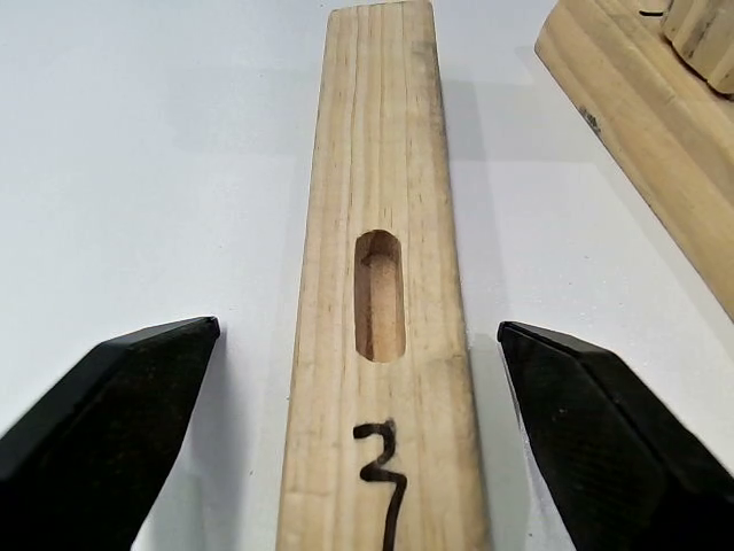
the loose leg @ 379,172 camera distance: 91 millimetres
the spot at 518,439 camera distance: 89 millimetres
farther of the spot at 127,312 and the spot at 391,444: The spot at 127,312
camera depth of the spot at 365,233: 82 millimetres
